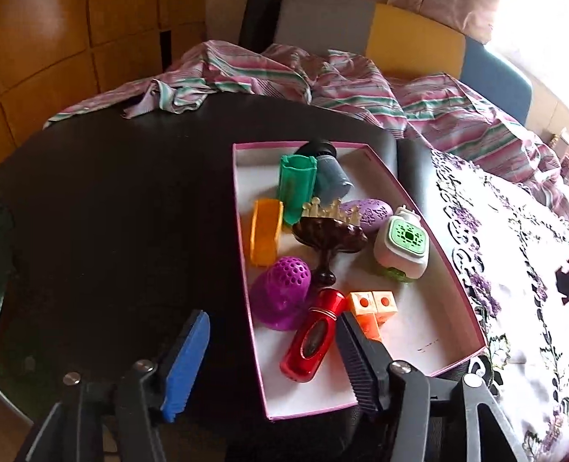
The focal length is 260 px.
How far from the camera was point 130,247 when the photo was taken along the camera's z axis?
0.762 feet

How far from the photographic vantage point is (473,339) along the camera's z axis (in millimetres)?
169

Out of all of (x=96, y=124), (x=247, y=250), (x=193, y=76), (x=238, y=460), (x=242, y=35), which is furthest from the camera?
(x=242, y=35)

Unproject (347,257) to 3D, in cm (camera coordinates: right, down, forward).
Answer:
(6.0, 2.5, 24.2)

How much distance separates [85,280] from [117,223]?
7.8 cm

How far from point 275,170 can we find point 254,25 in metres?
1.014

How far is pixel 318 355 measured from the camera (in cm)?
15.6

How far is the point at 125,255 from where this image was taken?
22.5 cm

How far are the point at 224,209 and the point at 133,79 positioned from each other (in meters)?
0.993

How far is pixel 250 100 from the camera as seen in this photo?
51.6 centimetres

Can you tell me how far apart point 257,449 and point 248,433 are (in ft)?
0.045

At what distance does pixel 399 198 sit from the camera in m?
0.284

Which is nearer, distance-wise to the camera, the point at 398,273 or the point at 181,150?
the point at 398,273

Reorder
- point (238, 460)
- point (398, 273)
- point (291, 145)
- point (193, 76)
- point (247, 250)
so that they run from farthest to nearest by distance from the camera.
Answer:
point (193, 76) > point (291, 145) > point (247, 250) > point (398, 273) > point (238, 460)

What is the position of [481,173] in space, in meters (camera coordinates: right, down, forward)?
(0.422, -0.130, 0.430)

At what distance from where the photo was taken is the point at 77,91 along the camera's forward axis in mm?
587

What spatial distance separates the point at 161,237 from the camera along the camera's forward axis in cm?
24.5

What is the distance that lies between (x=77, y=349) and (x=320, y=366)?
207mm

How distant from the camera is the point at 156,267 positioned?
0.221m

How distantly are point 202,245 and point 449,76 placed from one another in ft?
3.116

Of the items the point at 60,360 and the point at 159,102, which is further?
the point at 159,102

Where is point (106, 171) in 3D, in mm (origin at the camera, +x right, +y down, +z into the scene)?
(-263, -93, 316)

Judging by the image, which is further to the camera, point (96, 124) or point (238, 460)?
point (96, 124)
